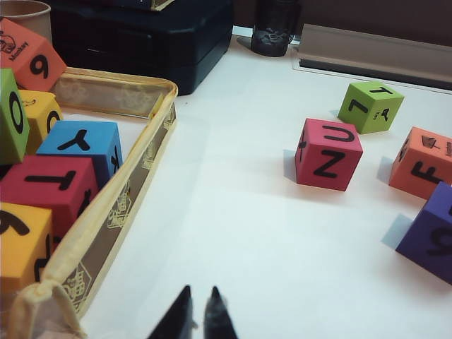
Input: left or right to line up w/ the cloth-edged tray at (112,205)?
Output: Left
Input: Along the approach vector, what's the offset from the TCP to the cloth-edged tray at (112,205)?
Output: 10.9cm
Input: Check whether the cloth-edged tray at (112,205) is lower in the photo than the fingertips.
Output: No
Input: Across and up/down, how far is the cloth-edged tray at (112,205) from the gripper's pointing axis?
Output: Left by 7.1cm, down by 4.4cm
